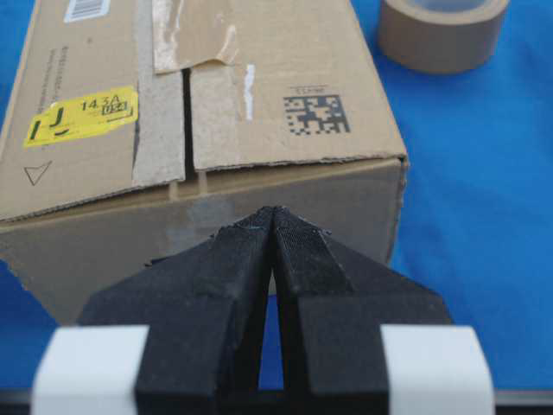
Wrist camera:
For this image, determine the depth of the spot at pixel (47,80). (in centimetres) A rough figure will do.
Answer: About 31 cm.
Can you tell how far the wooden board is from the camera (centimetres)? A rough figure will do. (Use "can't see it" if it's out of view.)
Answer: can't see it
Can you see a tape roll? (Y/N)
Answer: Y.
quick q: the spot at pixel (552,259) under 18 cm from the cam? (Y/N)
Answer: N.
